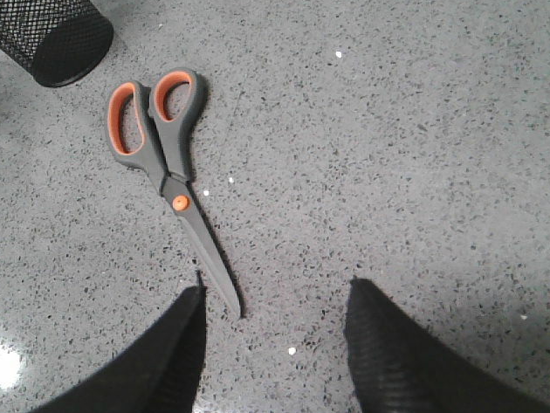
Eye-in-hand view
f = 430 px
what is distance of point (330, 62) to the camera Its depth is about 28.6 cm.
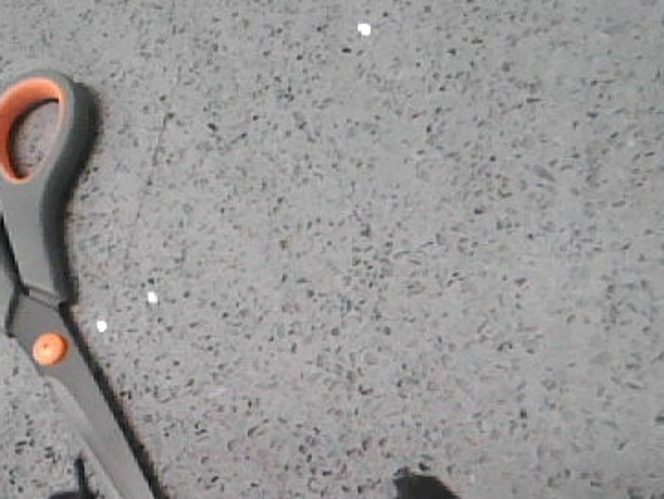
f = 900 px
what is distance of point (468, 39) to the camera Its depth is about 28.7 cm.
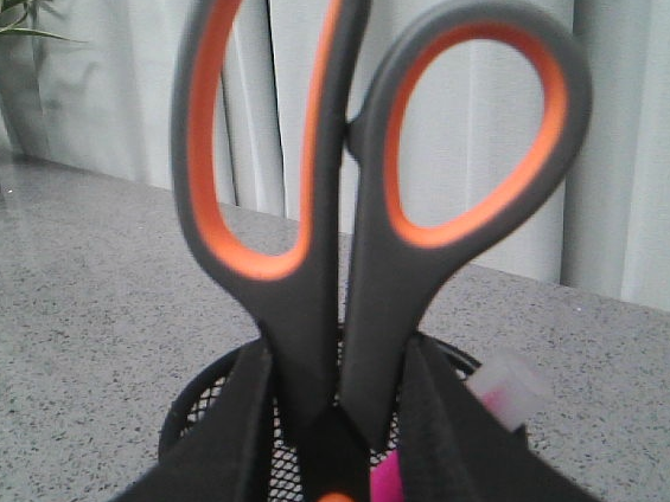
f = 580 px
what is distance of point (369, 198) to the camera Its depth is about 11.6 cm.
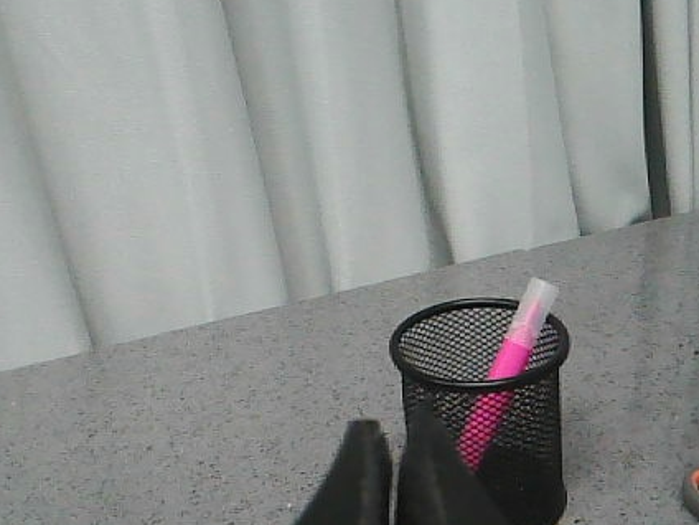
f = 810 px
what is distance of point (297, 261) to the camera Its depth is about 70.3 cm.
